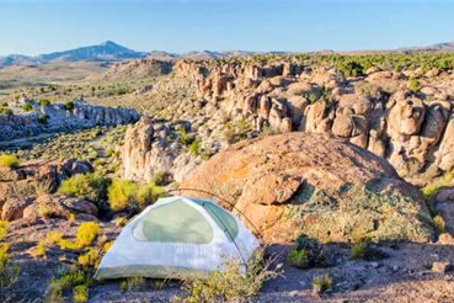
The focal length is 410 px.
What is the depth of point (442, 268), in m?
7.523
